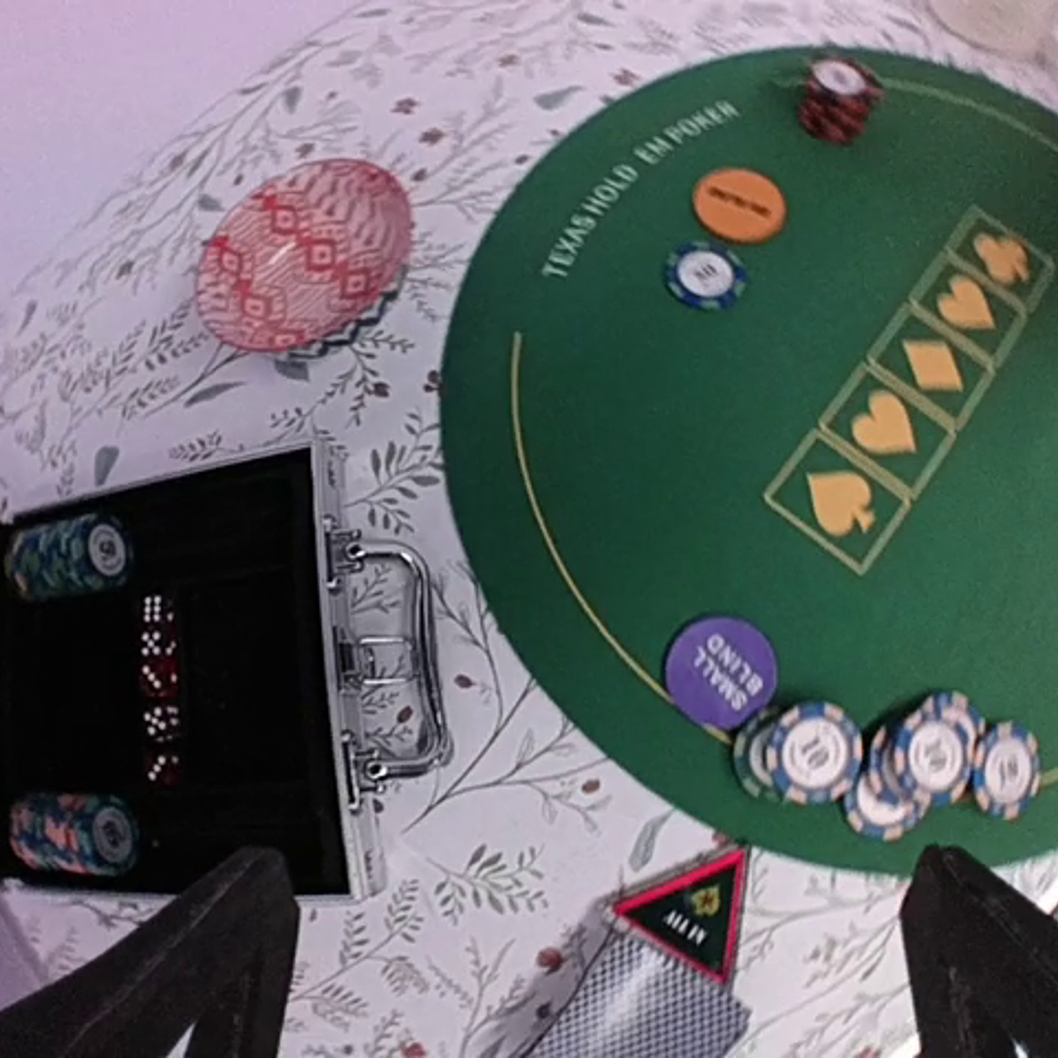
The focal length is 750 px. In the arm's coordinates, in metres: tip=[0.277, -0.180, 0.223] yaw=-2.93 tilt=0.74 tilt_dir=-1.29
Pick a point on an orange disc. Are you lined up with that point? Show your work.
Orange disc: at (739, 203)
Spot straight below the gripper: (634, 791)
Gap right in the image: about 0.062 m
Gap up in the image: about 0.290 m
Image right, in the arm's axes = (cos(yaw), sin(yaw)) = (cos(-2.93), sin(-2.93)) = (-0.978, -0.210)
Image up, in the arm's axes = (-sin(yaw), cos(yaw)) = (0.210, -0.978)
Move = gap right * image right + gap up * image up = 0.062 * (-0.978, -0.210) + 0.290 * (0.210, -0.978) = (0.000, -0.297) m
New position = tip + move = (0.277, -0.180) + (0.000, -0.297) = (0.277, -0.477) m
Distance to move = sqrt(0.000^2 + (-0.297)^2) = 0.297 m
Lined up (within 0.02 m)? 0.297 >= 0.02, so no
